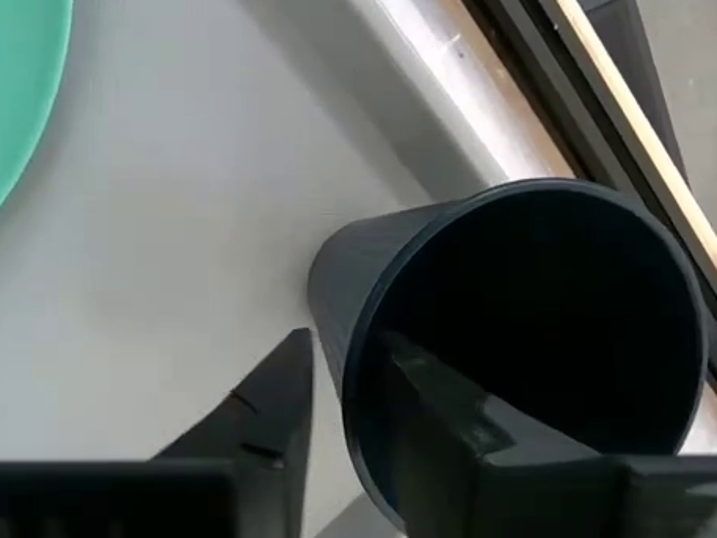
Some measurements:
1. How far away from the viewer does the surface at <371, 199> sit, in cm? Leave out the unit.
18.8
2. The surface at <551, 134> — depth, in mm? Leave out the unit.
199
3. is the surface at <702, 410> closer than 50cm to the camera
Yes.
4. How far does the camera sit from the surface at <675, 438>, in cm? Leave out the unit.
11.4
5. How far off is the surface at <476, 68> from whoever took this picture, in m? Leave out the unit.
0.188
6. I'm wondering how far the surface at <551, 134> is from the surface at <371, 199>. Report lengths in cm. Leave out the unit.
7.3
